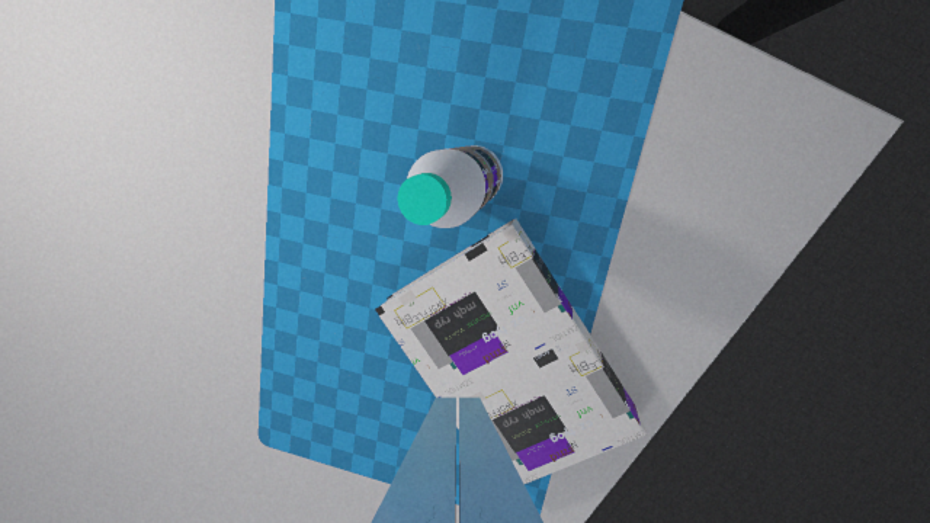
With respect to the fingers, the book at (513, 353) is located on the right.
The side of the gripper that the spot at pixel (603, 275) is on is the right.
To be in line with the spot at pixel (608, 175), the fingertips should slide 0.13 m right.
